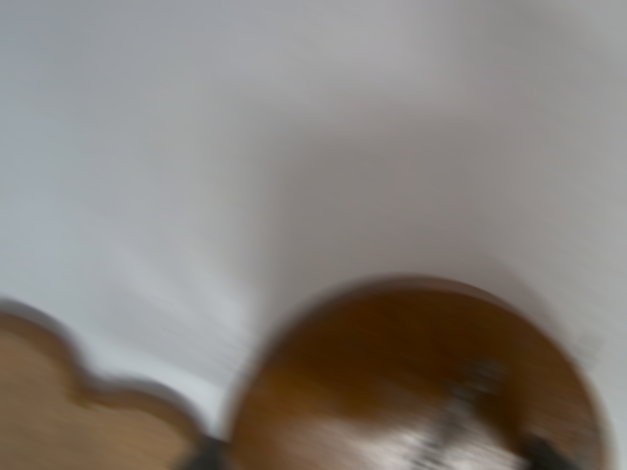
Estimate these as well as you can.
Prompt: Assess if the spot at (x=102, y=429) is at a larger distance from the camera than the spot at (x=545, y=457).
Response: Yep.

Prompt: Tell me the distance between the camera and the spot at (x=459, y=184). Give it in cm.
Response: About 9.4 cm.

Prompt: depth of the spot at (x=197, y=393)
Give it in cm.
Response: About 11.7 cm.

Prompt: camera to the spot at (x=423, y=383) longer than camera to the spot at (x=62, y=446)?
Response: Nope.

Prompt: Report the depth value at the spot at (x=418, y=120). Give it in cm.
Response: About 9.3 cm.

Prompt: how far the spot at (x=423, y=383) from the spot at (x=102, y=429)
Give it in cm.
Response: About 9.4 cm.

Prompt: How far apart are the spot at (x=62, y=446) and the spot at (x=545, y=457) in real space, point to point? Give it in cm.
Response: About 13.4 cm.

